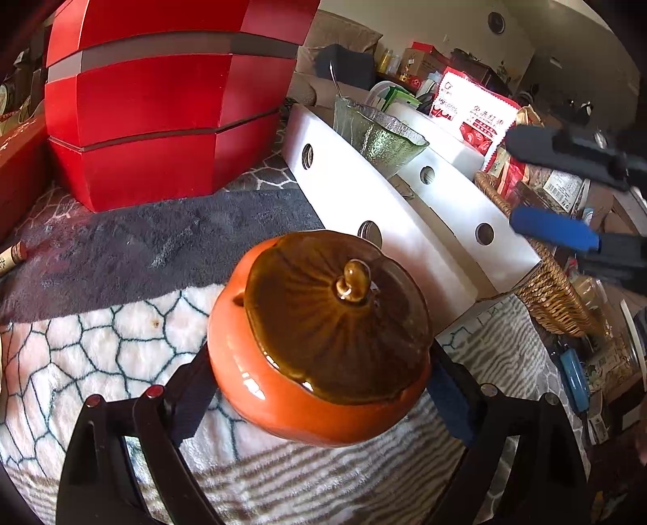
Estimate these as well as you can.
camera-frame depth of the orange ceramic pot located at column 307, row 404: 6 centimetres
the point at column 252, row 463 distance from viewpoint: 8 centimetres
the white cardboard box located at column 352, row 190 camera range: 16 centimetres
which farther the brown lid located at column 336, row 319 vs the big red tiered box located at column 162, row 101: The big red tiered box
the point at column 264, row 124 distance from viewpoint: 20 centimetres
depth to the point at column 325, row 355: 6 centimetres
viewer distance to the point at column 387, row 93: 38 centimetres
